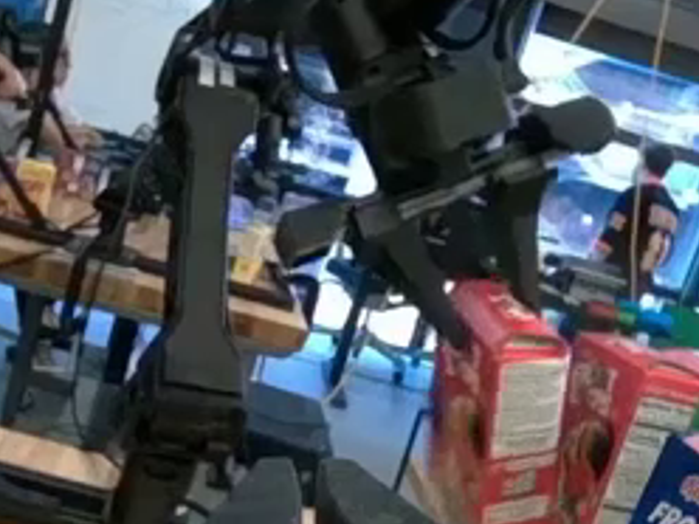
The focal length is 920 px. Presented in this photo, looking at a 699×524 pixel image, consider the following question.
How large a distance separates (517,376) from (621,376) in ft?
0.226

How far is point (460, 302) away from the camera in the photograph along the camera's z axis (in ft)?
1.658

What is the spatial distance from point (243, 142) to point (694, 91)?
4.429 metres

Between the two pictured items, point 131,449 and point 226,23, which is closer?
point 131,449

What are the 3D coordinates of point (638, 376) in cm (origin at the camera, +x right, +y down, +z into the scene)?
(14.9, 6.1, 49.8)

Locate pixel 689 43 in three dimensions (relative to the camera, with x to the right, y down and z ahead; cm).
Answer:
(159.7, -102.9, 471.3)

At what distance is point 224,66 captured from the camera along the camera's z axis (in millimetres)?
729

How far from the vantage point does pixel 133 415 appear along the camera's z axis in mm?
636

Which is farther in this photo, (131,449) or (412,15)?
(131,449)

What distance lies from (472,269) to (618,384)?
9.9 centimetres

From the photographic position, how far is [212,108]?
2.365ft

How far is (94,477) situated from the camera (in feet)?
2.471

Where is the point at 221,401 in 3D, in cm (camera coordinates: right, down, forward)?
(-9.2, 9.9, 64.2)

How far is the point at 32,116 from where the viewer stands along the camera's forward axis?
2.199 metres

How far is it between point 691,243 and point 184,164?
449.0 centimetres

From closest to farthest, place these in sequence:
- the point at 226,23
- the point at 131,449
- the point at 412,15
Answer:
1. the point at 412,15
2. the point at 131,449
3. the point at 226,23

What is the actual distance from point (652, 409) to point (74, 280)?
52.25 inches

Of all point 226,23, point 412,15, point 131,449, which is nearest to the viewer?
point 412,15

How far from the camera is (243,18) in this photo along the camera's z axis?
68.3cm

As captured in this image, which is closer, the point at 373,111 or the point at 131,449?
the point at 373,111

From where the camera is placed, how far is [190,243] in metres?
0.684

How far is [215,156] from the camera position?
2.341 ft

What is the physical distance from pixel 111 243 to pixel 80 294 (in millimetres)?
143
